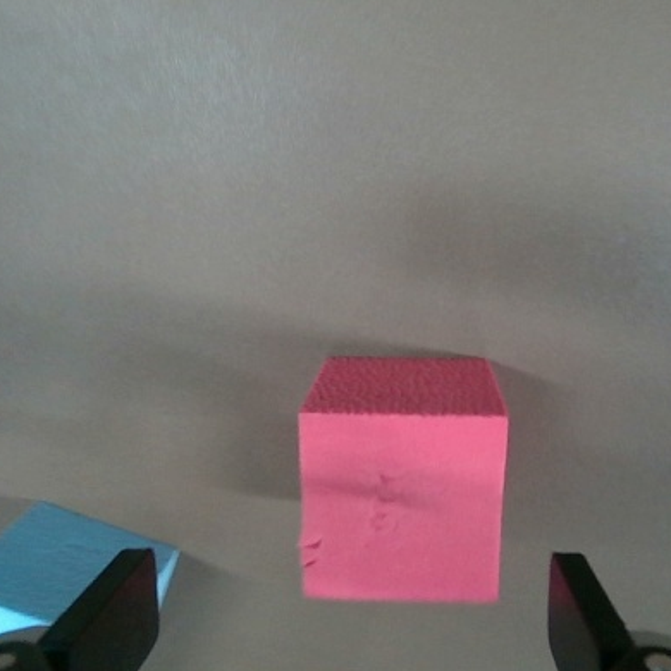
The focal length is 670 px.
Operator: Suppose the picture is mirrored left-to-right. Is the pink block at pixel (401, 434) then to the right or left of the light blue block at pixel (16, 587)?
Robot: left
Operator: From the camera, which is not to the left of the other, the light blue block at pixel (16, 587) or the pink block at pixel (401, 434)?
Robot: the pink block
